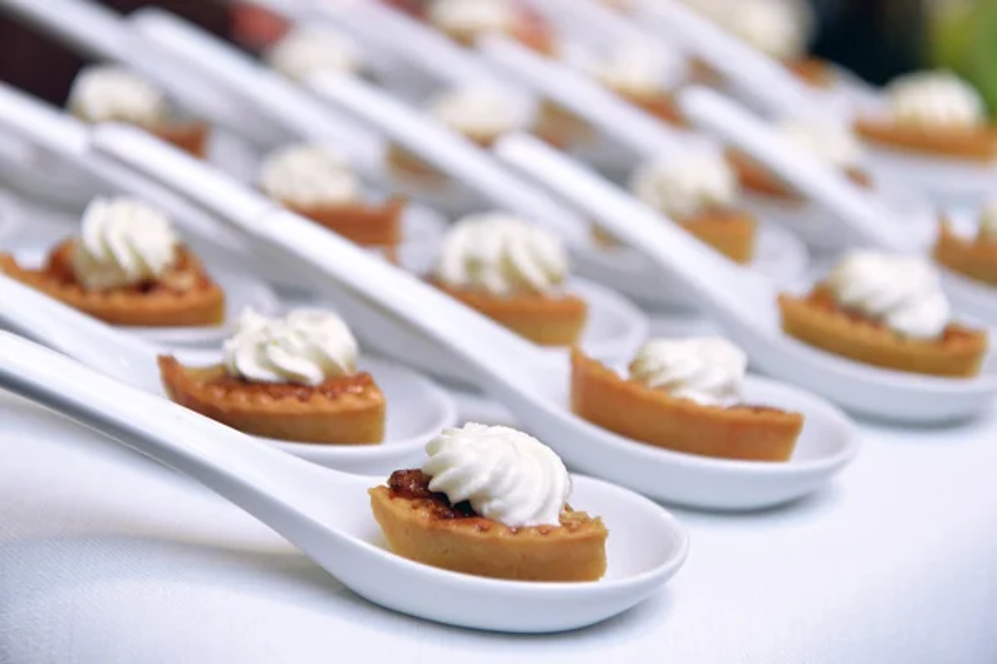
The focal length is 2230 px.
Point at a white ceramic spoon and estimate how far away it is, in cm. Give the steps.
Location: (500, 354)
Endpoints: (95, 141), (806, 493)
Apparent span = √((806 - 95)² + (493 - 141)²) = 793 px
Physical span ≈ 13.8 cm
Depth = focal length × physical span / apparent span = 2230 × 13.8 / 793 = 38.8 cm
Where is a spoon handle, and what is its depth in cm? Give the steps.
Location: (329, 259)
Endpoints: (97, 130), (529, 372)
Apparent span = √((529 - 97)² + (372 - 130)²) = 495 px
Physical span ≈ 8.7 cm
Depth = focal length × physical span / apparent span = 2230 × 8.7 / 495 = 39.2 cm
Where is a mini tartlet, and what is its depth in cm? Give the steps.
Location: (491, 510)
Endpoints: (373, 488), (605, 538)
Apparent span = √((605 - 373)² + (538 - 488)²) = 237 px
Physical span ≈ 3.4 cm
Depth = focal length × physical span / apparent span = 2230 × 3.4 / 237 = 32.0 cm
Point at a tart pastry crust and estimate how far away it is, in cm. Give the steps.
Location: (484, 537)
Endpoints: (371, 507), (605, 563)
Apparent span = √((605 - 371)² + (563 - 507)²) = 241 px
Physical span ≈ 3.4 cm
Depth = focal length × physical span / apparent span = 2230 × 3.4 / 241 = 31.5 cm
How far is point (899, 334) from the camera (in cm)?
42.0
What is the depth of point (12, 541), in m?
0.327
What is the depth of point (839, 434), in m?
0.384
